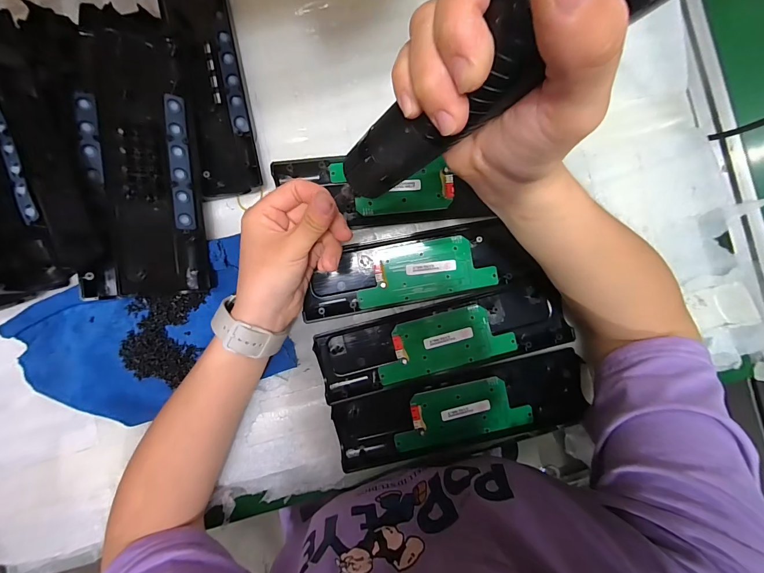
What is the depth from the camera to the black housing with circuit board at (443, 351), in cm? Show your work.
Edge pixels: (319, 368), (560, 306)
Actual span parallel to the image plane: about 24.4 cm
Span in the image = sqrt((560 - 319)^2 + (368 - 306)^2) = 249 px
Focal length: about 340 px
Depth = focal length * actual span / span in the image = 340 * 24.4 / 249 = 33.3 cm
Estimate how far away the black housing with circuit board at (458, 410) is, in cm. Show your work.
Edge pixels: (337, 437), (579, 385)
Actual span parallel to the image plane: about 24.8 cm
Span in the image = sqrt((579 - 337)^2 + (437 - 385)^2) = 248 px
Depth = focal length * actual span / span in the image = 340 * 24.8 / 248 = 34.0 cm
